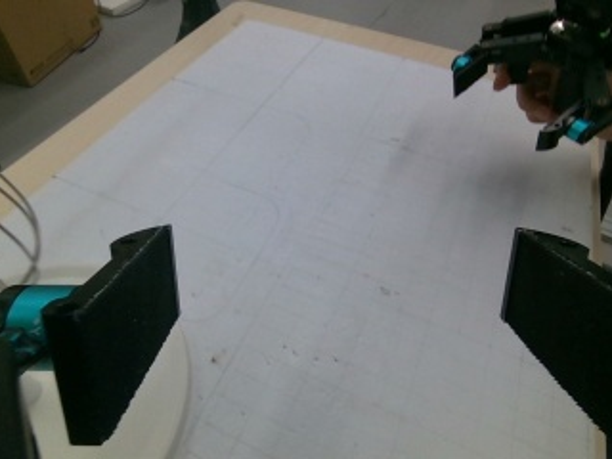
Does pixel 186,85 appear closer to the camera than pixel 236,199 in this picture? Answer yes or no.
No.
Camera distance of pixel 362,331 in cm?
32 centimeters.
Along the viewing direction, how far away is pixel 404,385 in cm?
30 centimeters.
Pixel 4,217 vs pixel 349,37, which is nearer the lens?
Pixel 4,217.
